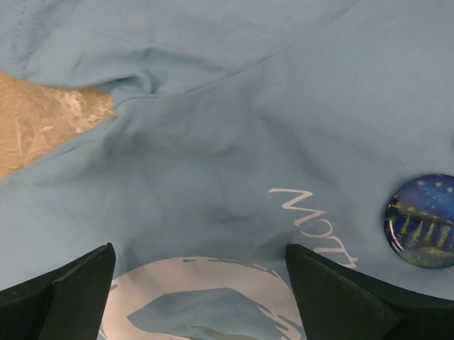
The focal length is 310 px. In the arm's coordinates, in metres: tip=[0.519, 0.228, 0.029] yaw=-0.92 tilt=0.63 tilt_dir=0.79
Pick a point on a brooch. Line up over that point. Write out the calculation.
Brooch: at (436, 212)
Where the gripper would land: (202, 242)
Offset right in the image ≈ 0.109 m
Offset up in the image ≈ 0.018 m
Image right, in the arm's axes = (cos(yaw), sin(yaw)) = (cos(-0.92), sin(-0.92)) = (0.606, -0.796)
Image up, in the arm's axes = (-sin(yaw), cos(yaw)) = (0.796, 0.606)
Move = offset right * image right + offset up * image up = 0.109 * (0.606, -0.796) + 0.018 * (0.796, 0.606) = (0.080, -0.076) m
Goal = tip + move = (0.519, 0.228) + (0.080, -0.076) = (0.599, 0.152) m
Length of the move = sqrt(0.080^2 + (-0.076)^2) = 0.110 m
Lined up already (within 0.02 m)? 0.110 >= 0.02, so no
